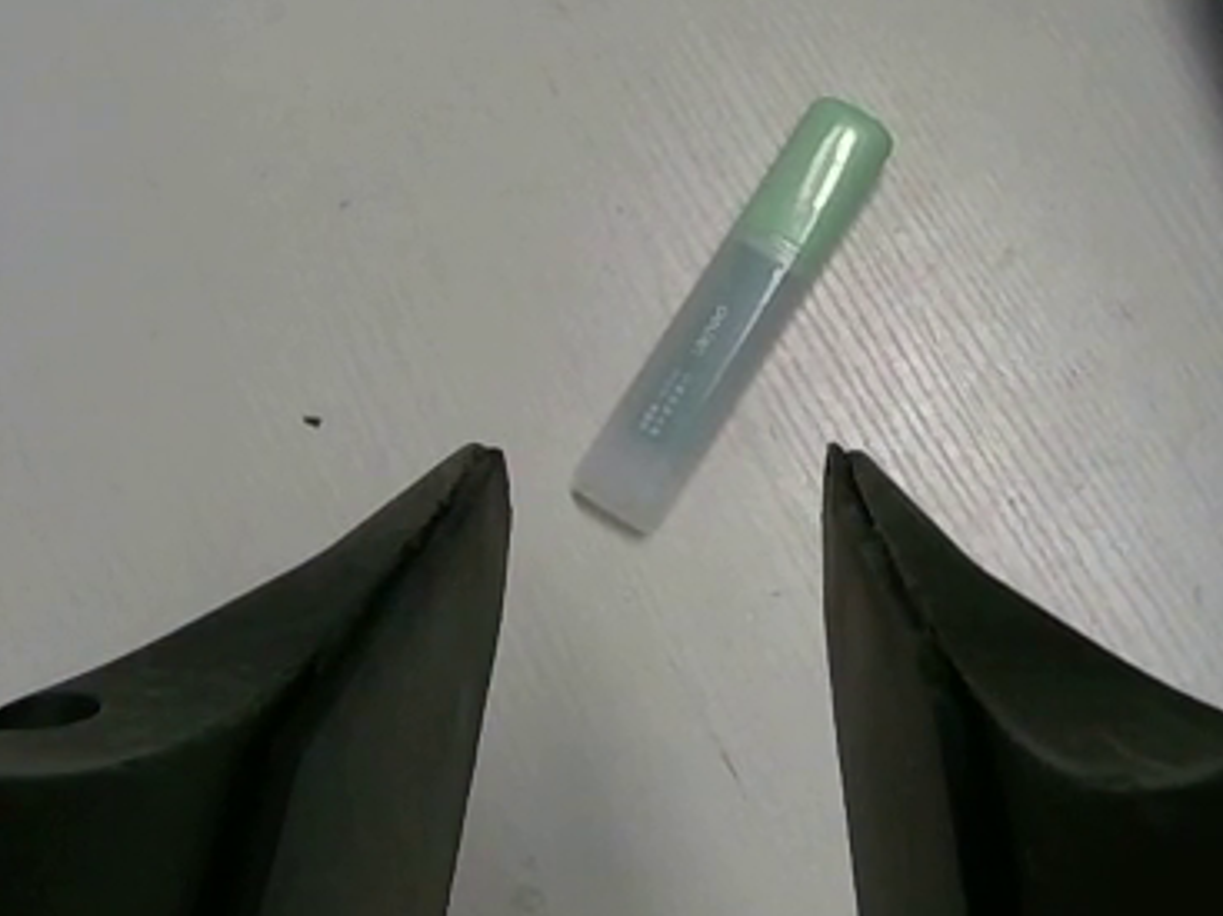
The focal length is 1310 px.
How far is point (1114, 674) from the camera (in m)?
0.086
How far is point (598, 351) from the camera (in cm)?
33.2
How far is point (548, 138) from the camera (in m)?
0.346
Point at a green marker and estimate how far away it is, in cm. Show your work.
Pixel: (668, 418)
Edges: (608, 512), (863, 114)
Size in pixels = sqrt((863 - 608)**2 + (512 - 114)**2) = 473 px
True size ~ 11.7 cm
Depth = focal length * true size / size in pixels = 1310 * 11.7 / 473 = 32.4 cm
